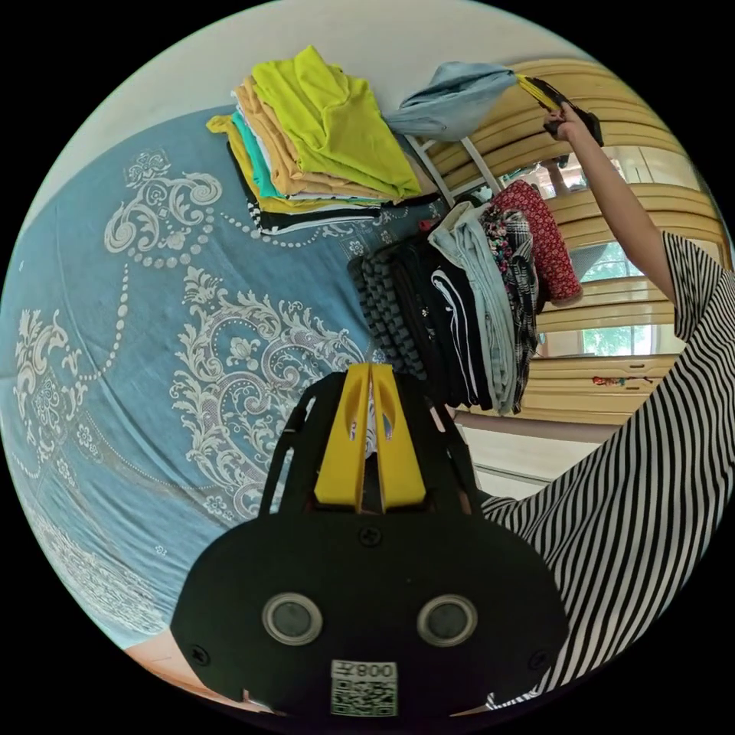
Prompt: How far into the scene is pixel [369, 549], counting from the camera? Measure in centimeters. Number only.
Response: 4.4

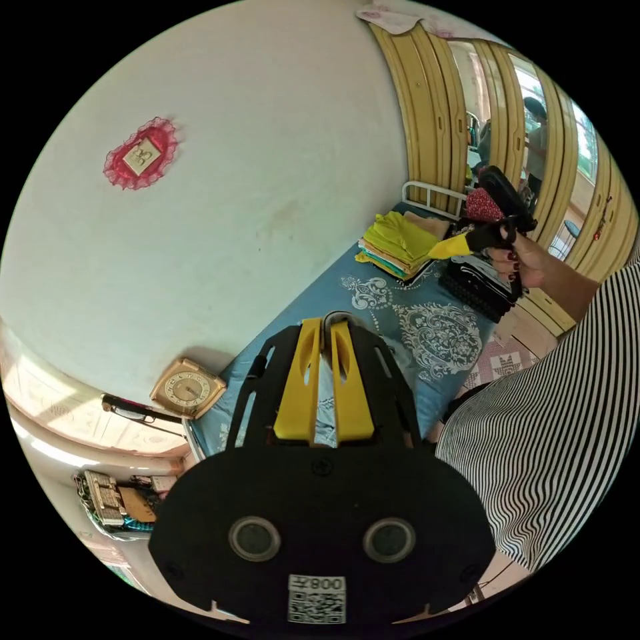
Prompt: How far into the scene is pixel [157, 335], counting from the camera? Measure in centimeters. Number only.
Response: 83.5

